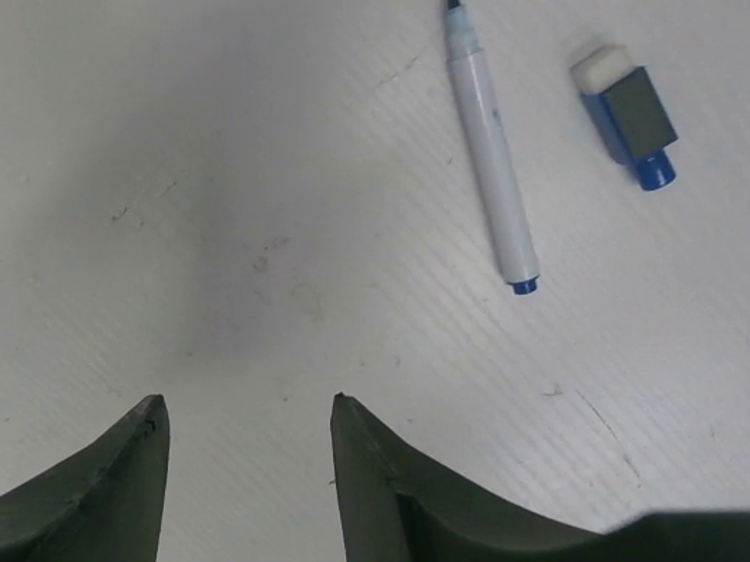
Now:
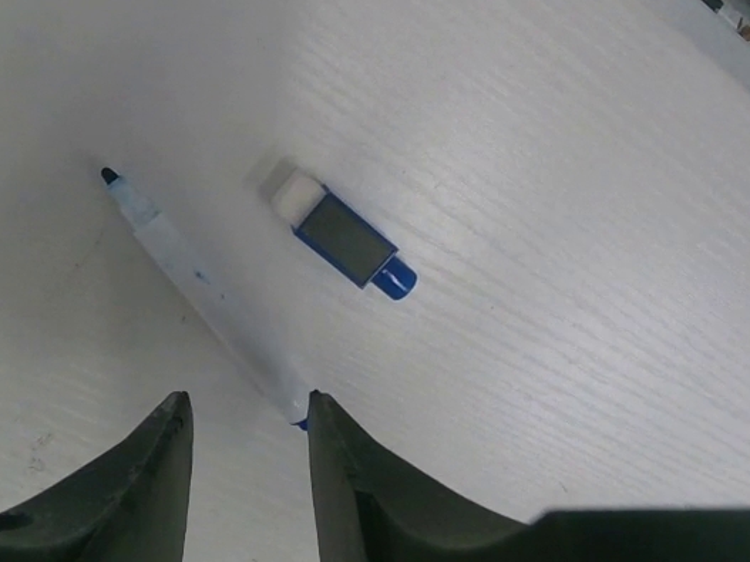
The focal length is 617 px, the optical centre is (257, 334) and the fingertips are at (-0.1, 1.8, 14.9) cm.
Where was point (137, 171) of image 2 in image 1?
[476, 4]
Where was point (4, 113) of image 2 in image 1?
out of view
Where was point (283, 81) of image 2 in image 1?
out of view
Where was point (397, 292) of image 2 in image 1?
[653, 184]
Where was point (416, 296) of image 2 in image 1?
[666, 194]
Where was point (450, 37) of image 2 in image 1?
out of view
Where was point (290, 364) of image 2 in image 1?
[529, 228]
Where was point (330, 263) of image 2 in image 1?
[615, 135]
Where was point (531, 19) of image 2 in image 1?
out of view
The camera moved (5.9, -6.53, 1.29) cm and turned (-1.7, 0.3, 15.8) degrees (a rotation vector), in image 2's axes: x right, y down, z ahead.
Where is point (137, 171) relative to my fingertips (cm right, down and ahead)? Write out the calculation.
In image 1: (476, 4)
Lens distortion: small
Corrected for the turn = (476, 4) rotated by (1.7, -0.3, -15.8) degrees = (374, -67)
Disparity in y = -67 − 171 = -238 px
Pixels from centre = -67 − 334 = -401 px
Depth = (focal length × move down − pixels from centre × move ahead) / disparity = (617 × (-6.53) − (-401) × 1.29) / (-238) = (-4029.01 − (-517.29)) / (-238) = -3511.72 / (-238) = 14.8 cm
Right of the camera = (x − centre x) × depth / focal length = (137 − 257) × 14.8 / 617 = -2.9 cm
Down from the camera = (y − centre y) × depth / focal length = (171 − 334) × 14.8 / 617 = -3.9 cm
Offset = (right, down, depth) − fingertips = (-2.9, -3.9, 14.8) − (-0.1, 1.8, 14.9) = (-2.8, -5.7, -0.1) cm
Is that point where the fingertips would close? no
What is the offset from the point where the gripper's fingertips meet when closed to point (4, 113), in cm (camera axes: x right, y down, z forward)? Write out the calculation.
In image 1: out of view, so can't triangulate
Estimated depth ≈ 13.9 cm
Right of the camera = (x − centre x) × depth / focal length = (4 − 257) × 13.9 / 617 = -5.7 cm
Down from the camera = (y − centre y) × depth / focal length = (113 − 334) × 13.9 / 617 = -5.0 cm
Offset = (right, down, depth) − fingertips = (-5.7, -5.0, 13.9) − (-0.1, 1.8, 14.9) = (-5.6, -6.8, -1.0) cm
Is that point where the fingertips would close? no
